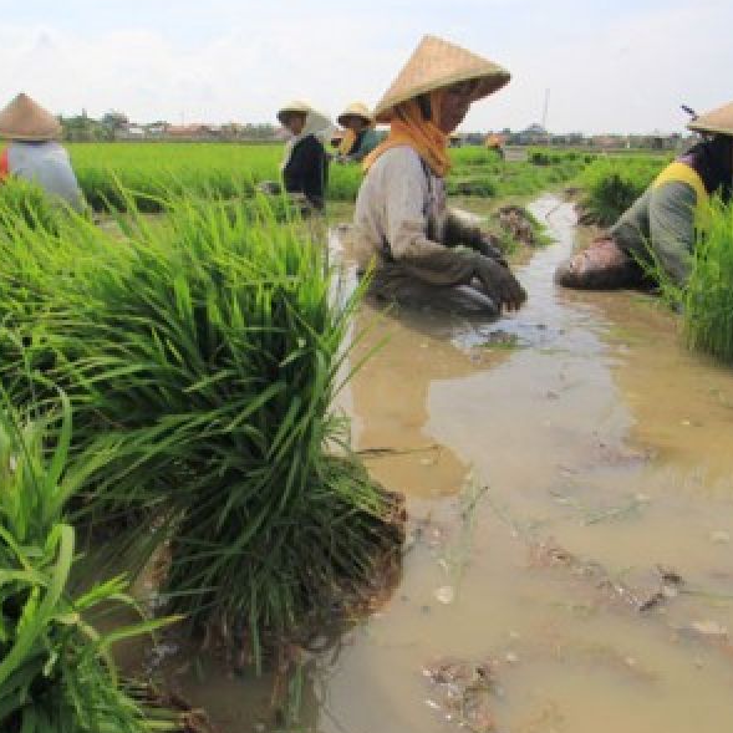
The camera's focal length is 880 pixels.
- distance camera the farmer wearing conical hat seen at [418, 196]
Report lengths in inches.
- 110.9 inches
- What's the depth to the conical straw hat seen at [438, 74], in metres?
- 2.683 metres
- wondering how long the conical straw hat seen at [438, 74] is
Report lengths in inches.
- 14.8 inches
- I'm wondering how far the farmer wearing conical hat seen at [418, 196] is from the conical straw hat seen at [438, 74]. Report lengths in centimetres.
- 36.1 centimetres
